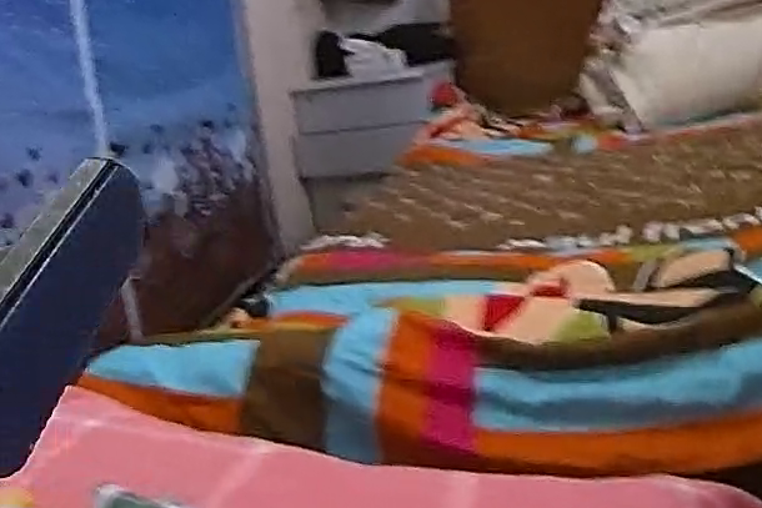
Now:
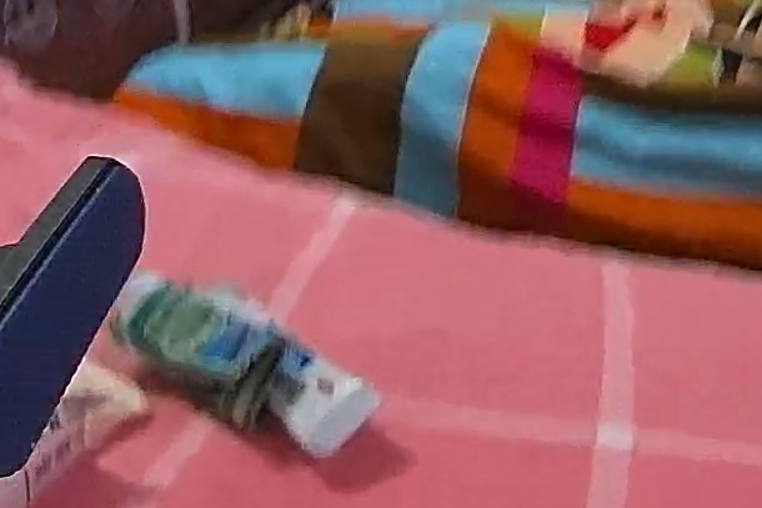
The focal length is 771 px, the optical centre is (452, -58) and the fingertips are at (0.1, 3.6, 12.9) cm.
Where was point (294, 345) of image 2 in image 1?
out of view
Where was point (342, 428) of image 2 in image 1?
out of view
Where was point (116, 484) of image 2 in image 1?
out of view
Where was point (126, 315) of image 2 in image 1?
out of view
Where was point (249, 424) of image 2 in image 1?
out of view
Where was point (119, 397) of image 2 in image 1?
out of view
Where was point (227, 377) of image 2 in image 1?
out of view
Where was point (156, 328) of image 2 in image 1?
out of view
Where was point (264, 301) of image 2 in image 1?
[196, 507]
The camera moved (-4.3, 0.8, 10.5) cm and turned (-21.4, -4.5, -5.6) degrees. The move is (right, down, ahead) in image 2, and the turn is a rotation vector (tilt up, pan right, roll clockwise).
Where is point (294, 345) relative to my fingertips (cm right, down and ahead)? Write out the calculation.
Same point in image 1: out of view, so can't triangulate
Depth ≈ 17.9 cm
Right of the camera ≈ -4.1 cm
Down from the camera ≈ 10.6 cm
From the fingertips = (right, down, depth) - fingertips = (-4.1, 10.6, 17.9) - (0.1, 3.6, 12.9) = (-4.2, 7.0, 5.0) cm
Is that point where the fingertips would close? no
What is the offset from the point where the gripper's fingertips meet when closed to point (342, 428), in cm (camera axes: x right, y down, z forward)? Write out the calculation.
Same point in image 1: out of view, so can't triangulate
Depth ≈ 15.4 cm
Right of the camera ≈ -2.6 cm
Down from the camera ≈ 11.5 cm
From the fingertips = (right, down, depth) - fingertips = (-2.6, 11.5, 15.4) - (0.1, 3.6, 12.9) = (-2.7, 7.9, 2.5) cm
Is that point where the fingertips would close? no
